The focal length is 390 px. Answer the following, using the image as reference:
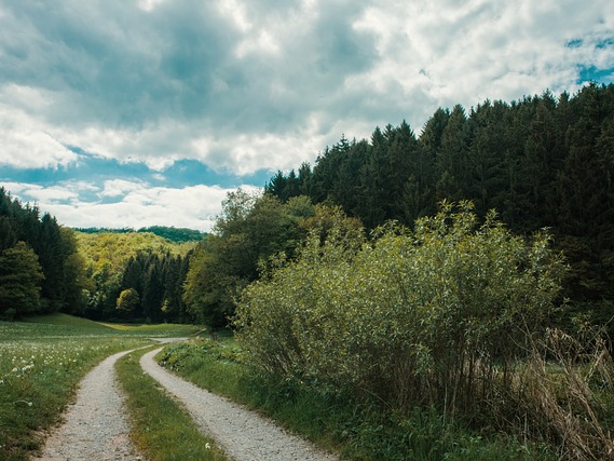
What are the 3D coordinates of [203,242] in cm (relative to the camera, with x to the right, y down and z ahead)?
(-1557, 178, 5839)

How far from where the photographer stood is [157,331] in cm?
7107

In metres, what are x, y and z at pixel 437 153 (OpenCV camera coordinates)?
(18.45, -10.86, 56.40)

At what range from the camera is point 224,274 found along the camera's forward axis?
4646 centimetres

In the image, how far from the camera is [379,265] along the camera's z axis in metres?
8.54

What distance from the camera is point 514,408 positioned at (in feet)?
25.6

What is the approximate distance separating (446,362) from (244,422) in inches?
222

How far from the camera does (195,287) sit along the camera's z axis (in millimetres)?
54763

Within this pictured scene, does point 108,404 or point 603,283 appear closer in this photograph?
point 108,404

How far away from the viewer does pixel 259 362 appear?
12890 millimetres

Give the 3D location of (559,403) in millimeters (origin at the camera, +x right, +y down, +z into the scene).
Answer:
(4854, 3326, 7746)

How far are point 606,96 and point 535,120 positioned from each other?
8.68m

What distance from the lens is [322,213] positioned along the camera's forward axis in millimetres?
49909

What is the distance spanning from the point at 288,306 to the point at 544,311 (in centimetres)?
623

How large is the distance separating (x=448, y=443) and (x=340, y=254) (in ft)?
21.7

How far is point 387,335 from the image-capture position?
8.23m

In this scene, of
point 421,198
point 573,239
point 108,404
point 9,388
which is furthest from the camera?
point 421,198

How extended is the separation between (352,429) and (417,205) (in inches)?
1594

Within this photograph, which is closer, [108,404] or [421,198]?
[108,404]

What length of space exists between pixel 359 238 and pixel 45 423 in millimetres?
9692

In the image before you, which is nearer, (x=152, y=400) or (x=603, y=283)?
(x=152, y=400)

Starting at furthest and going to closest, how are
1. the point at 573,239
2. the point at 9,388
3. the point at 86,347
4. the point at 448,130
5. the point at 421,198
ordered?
the point at 448,130 → the point at 421,198 → the point at 573,239 → the point at 86,347 → the point at 9,388

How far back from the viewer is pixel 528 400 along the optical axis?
761 cm
